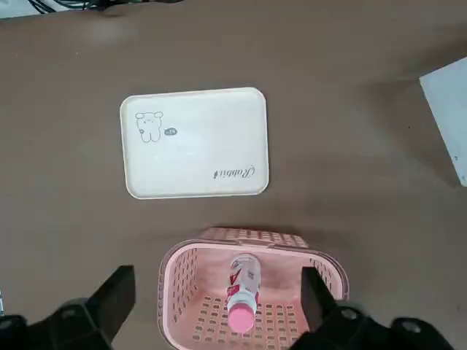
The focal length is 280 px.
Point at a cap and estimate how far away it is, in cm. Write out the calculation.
Pixel: (241, 319)
Edge pixels: (241, 302), (241, 332)
Size in pixels = 332 - 302 = 30 px
True size: about 4.2 cm
Distance = focal length * true size / size in pixels = 280 * 4.2 / 30 = 39.2 cm
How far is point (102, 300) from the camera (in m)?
0.108
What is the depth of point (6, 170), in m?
0.644
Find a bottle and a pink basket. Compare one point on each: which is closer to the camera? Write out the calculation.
Bottle: at (245, 267), depth: about 53.5 cm
Pink basket: at (193, 273), depth: about 60.3 cm
Compare the depths: 53.5 < 60.3
Closer: bottle
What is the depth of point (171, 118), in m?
0.603
